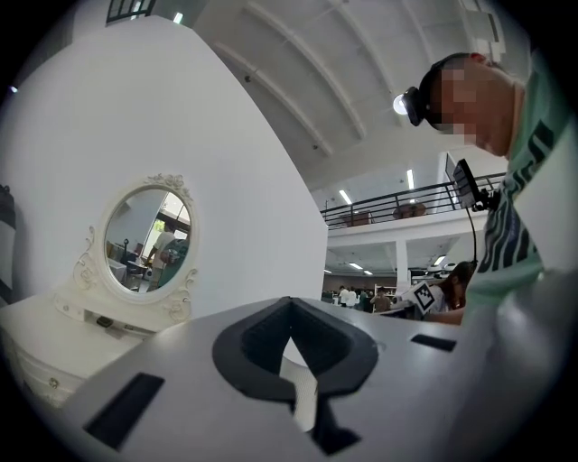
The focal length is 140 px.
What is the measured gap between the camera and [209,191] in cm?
79.1

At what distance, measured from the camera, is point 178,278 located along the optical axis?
589mm

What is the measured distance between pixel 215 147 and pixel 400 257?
3509 millimetres

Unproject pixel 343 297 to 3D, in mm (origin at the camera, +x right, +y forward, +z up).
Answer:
(2520, 5630, -3022)

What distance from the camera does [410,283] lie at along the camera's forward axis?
2065mm

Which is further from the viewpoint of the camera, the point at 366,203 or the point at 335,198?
the point at 335,198

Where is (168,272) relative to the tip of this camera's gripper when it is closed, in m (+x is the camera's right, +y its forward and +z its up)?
(-0.652, 0.469, -0.166)

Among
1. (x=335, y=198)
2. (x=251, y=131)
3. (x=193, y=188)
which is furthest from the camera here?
(x=335, y=198)

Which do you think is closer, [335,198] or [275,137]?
[275,137]

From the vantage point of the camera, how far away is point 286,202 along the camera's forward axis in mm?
1335

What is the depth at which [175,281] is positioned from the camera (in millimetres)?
575

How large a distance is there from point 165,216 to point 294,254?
1.08 meters

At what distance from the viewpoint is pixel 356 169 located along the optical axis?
179.12 inches

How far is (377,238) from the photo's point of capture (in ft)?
9.70

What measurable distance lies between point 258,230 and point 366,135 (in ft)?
18.23

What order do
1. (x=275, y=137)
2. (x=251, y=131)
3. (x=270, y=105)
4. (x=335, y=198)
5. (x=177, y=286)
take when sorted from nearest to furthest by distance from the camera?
(x=177, y=286), (x=251, y=131), (x=275, y=137), (x=270, y=105), (x=335, y=198)

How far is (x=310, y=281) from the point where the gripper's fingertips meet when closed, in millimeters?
1469

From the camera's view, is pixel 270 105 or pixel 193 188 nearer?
pixel 193 188

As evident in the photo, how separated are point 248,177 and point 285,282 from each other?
963 millimetres

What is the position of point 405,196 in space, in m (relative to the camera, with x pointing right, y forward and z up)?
(3.398, 3.206, 1.025)

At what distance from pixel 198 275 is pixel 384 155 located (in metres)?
5.82

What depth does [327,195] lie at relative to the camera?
5941mm

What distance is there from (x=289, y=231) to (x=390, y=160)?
4.99 meters

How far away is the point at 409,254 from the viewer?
3.22 meters

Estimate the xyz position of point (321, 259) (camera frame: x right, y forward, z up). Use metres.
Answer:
(0.413, 1.679, -0.357)

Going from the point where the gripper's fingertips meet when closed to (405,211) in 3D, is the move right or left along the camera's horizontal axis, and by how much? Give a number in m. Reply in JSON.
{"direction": "right", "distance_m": 3.136}

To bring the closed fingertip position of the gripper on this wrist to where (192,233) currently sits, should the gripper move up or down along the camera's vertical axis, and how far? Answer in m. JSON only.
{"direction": "up", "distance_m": 0.042}
